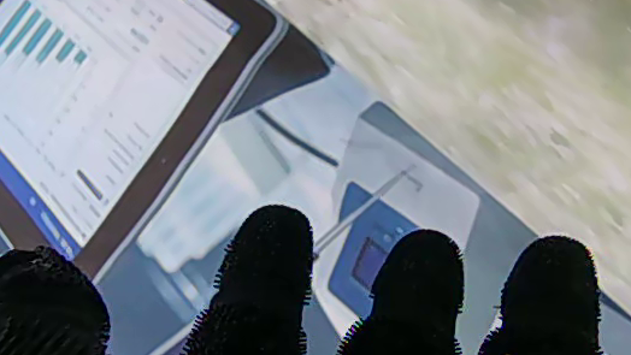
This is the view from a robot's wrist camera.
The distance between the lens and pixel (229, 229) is 655 millimeters.
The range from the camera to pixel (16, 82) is 793 millimeters.
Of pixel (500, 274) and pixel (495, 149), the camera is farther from pixel (500, 274).
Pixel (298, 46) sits 737 millimeters from the camera.
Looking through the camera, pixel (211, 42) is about 760 millimeters away.
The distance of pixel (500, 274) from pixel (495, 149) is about 229 millimeters.
